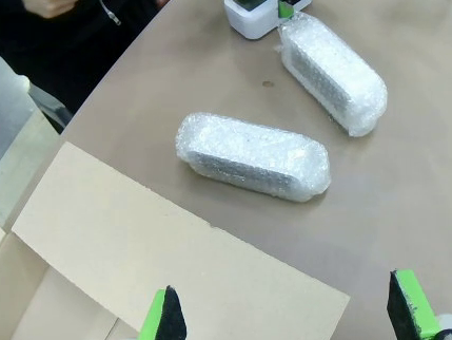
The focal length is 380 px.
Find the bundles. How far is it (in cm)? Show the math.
Location: (253, 156)
Opposite edges: (176, 138), (330, 176)
Size in pixels = sqrt((330 - 176)^2 + (176 - 138)^2) = 159 px
Actual size: about 17.7 cm
Distance from the camera = focal length * actual size / size in pixels = 380 * 17.7 / 159 = 42.3 cm
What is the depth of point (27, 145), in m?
1.519
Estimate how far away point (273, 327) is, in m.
0.312
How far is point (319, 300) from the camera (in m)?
0.317
